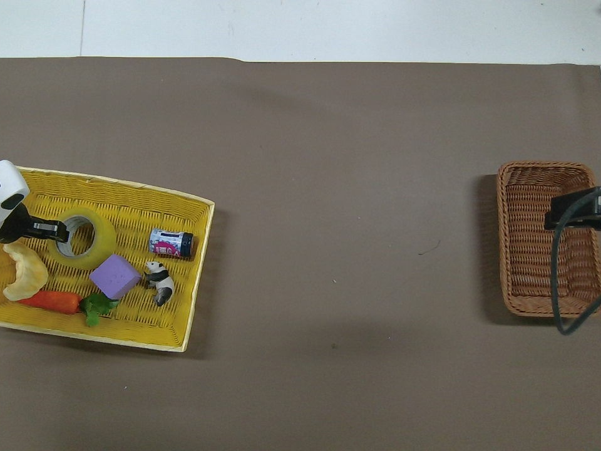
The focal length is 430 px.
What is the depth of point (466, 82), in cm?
93.0
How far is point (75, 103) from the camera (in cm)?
91.2
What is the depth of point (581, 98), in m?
0.926
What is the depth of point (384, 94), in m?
0.927
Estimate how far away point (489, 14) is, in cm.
96.0
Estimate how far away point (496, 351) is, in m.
0.853
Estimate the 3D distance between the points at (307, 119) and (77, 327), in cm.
61.6
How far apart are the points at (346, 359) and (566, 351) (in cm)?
43.8
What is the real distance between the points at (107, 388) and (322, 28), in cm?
87.1
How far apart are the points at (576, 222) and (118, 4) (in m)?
0.953
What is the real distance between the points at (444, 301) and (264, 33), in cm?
68.3
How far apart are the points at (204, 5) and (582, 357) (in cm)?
107.8
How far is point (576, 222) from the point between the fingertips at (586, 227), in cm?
7.3
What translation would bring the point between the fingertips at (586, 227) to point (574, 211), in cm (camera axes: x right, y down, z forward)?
-7.0, -1.6, -7.6
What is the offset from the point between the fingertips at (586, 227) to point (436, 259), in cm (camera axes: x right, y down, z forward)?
-2.1, 6.7, 37.7
